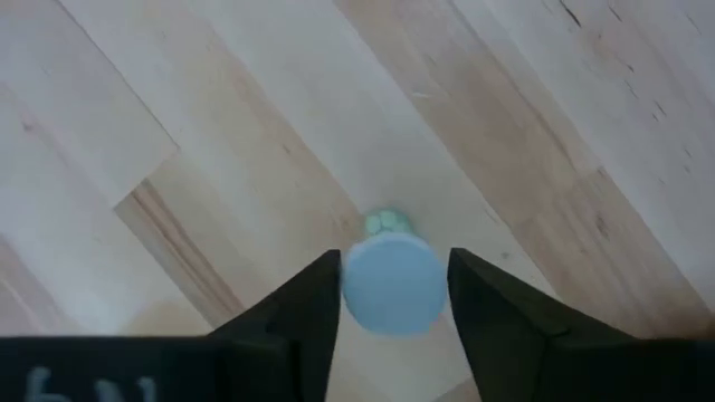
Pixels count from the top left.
What's the actual width across the white cap (millimeters)? Digits only.
27
how far between the white cap seen at (391, 293) and the small pale green bottle seen at (388, 221)
Answer in millimeters. Digits only.
57
I need to know which of the white cap and the small pale green bottle is farther from the camera.
small pale green bottle
